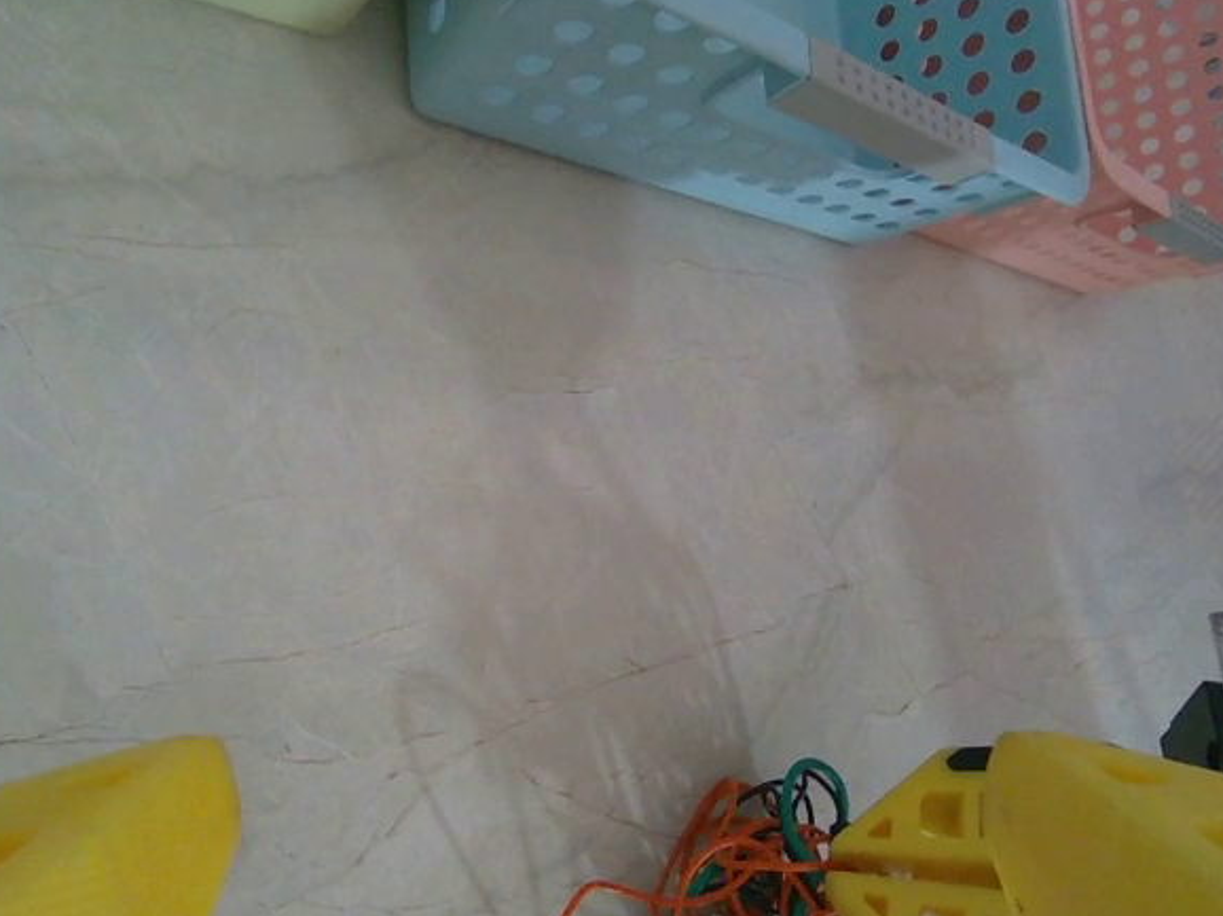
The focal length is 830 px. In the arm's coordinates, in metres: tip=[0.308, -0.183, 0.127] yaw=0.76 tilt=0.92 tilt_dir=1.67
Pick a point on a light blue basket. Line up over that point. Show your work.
Light blue basket: at (714, 79)
Where the gripper would land: (287, 722)
Error right in the picture ≈ 0.063 m
Error up in the picture ≈ 0.143 m
Picture right, in the arm's axes = (cos(yaw), sin(yaw)) = (cos(0.76), sin(0.76)) = (0.725, 0.689)
Picture up, in the arm's axes = (-sin(yaw), cos(yaw)) = (-0.689, 0.725)
Move = error right · picture right + error up · picture up = 0.063 · (0.725, 0.689) + 0.143 · (-0.689, 0.725) = (-0.053, 0.147) m
New position = tip + move = (0.308, -0.183) + (-0.053, 0.147) = (0.255, -0.036) m
Distance to move = √((-0.053)² + 0.147²) = 0.156 m
Lined up before the move (within 0.02 m)? 0.156 ≥ 0.02, so no
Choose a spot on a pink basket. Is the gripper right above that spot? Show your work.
Pink basket: at (1179, 202)
Where the gripper would land: (287, 722)
Error right in the picture ≈ 0.288 m
Error up in the picture ≈ 0.178 m
Picture right, in the arm's axes = (cos(yaw), sin(yaw)) = (cos(0.76), sin(0.76)) = (0.725, 0.689)
Picture up, in the arm's axes = (-sin(yaw), cos(yaw)) = (-0.689, 0.725)
Move = error right · picture right + error up · picture up = 0.288 · (0.725, 0.689) + 0.178 · (-0.689, 0.725) = (0.086, 0.327) m
New position = tip + move = (0.308, -0.183) + (0.086, 0.327) = (0.394, 0.144) m
Distance to move = √(0.086² + 0.327²) = 0.338 m
Lined up (within 0.02 m)? 0.338 ≥ 0.02, so no
